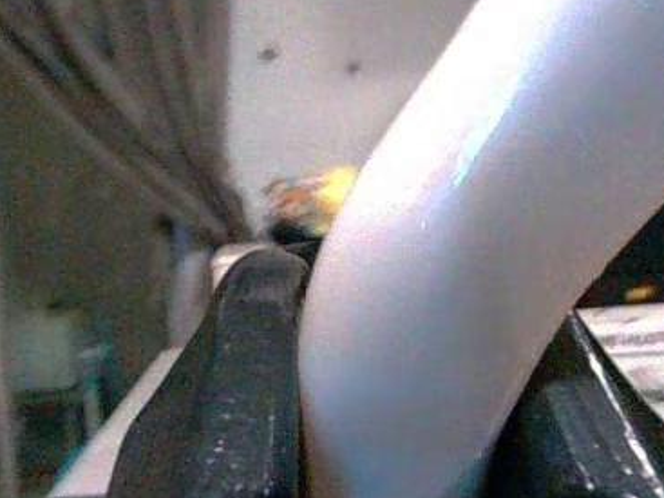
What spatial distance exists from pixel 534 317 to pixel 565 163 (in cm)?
1.3

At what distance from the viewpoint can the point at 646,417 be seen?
0.203 feet

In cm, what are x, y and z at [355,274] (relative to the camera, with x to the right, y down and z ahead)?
(0.2, 0.2, 6.4)

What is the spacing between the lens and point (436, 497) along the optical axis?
65 mm

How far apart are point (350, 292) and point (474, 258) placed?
11 mm

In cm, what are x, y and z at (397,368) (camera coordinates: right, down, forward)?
(0.5, 1.0, 6.2)

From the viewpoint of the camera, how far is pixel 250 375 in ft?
0.21

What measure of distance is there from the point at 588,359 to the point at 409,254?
20 millimetres

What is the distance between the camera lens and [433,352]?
61mm

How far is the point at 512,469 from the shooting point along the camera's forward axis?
64 millimetres

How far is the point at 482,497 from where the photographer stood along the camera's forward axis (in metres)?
0.07

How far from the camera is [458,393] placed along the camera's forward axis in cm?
6.2

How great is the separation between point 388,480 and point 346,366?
0.42 inches

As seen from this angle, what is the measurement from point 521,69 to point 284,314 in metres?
0.03

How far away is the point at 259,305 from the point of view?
72 mm

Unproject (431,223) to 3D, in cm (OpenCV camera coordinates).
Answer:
(0.8, -0.2, 6.0)

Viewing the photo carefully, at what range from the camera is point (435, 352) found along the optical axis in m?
0.06

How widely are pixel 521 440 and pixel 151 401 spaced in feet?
0.10
